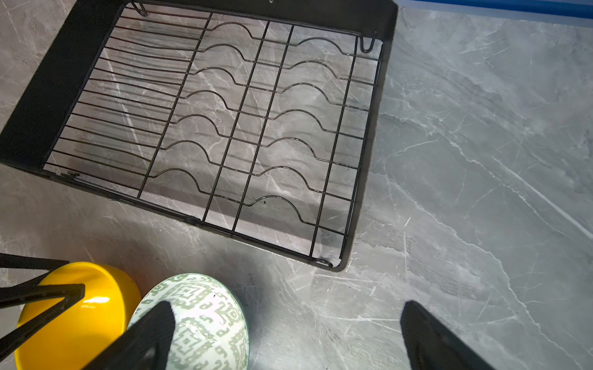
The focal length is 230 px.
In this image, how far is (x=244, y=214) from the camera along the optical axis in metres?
0.279

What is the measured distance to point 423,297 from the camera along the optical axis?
9.79 inches

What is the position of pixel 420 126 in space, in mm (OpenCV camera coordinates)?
(158, -70, 292)

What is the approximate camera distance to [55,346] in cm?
22.8

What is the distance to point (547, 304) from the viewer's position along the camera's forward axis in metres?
0.240

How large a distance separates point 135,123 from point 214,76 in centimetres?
13.1

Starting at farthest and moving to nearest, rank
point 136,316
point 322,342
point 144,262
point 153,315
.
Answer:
point 144,262
point 322,342
point 136,316
point 153,315

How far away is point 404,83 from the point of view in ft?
1.007

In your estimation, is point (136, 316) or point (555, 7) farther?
point (555, 7)

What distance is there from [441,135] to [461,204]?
0.083 m

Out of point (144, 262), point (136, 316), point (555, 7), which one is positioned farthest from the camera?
point (555, 7)

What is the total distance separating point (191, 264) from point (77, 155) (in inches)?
8.96

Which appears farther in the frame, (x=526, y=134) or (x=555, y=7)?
(x=555, y=7)

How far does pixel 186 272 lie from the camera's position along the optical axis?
272 mm

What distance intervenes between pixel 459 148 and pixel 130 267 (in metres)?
0.430

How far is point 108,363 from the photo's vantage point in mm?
61

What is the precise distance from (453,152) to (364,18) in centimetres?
18.9

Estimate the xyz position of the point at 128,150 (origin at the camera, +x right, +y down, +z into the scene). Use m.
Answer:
(-0.236, -0.046, 0.310)

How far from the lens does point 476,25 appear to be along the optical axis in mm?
322

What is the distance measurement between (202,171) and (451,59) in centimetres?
36.4

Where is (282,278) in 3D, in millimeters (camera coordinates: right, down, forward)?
(-16, 102, 262)

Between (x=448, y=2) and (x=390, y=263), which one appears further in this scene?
(x=448, y=2)

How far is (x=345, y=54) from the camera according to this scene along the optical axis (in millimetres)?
297
